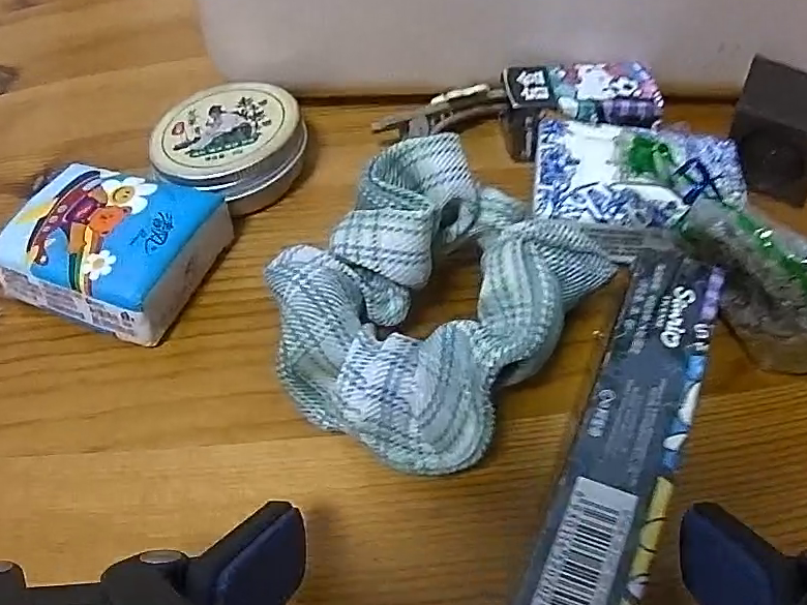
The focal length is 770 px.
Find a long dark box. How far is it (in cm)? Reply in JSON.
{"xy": [620, 451], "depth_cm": 16.2}
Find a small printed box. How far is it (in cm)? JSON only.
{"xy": [589, 89], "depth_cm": 24.8}
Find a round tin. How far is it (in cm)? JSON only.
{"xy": [229, 141], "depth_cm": 23.3}
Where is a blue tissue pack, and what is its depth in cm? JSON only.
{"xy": [113, 249], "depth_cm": 20.0}
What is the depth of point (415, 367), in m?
0.178
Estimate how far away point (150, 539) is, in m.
0.170
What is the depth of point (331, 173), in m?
0.254
